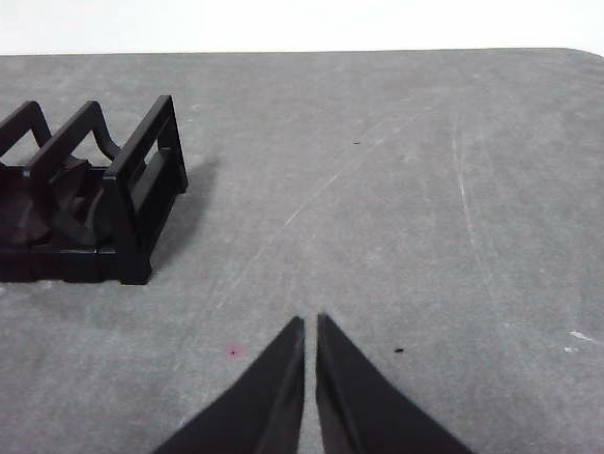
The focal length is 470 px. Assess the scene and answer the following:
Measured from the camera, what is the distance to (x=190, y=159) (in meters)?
0.423

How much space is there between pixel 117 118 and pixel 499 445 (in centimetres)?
45.0

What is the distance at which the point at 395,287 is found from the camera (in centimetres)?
28.9

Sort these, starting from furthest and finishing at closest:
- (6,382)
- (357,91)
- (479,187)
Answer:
(357,91), (479,187), (6,382)

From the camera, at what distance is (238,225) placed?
0.342 m

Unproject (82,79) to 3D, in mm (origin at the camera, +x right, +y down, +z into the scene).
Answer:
(-274, -184, 587)

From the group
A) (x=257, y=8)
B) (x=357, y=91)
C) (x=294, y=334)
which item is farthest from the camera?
(x=257, y=8)

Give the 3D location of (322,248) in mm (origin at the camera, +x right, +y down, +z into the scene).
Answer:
(14, 15, 320)

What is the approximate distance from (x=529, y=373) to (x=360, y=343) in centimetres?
8.7

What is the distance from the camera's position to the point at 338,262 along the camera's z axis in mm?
308

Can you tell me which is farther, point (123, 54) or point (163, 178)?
point (123, 54)

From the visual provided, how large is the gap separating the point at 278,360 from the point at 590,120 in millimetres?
508

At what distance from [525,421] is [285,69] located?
0.511 m

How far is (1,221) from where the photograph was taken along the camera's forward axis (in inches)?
11.58

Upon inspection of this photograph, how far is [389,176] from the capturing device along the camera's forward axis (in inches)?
15.56

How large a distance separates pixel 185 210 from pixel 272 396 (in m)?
0.291

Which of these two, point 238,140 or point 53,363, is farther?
point 238,140

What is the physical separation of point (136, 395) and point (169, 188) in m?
0.166

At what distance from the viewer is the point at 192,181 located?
1.284ft

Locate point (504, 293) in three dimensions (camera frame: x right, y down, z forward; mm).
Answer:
(123, 41, 284)

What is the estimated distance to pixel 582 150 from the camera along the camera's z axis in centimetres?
42.8

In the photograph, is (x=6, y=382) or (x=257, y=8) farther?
(x=257, y=8)

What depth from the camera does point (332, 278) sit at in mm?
297
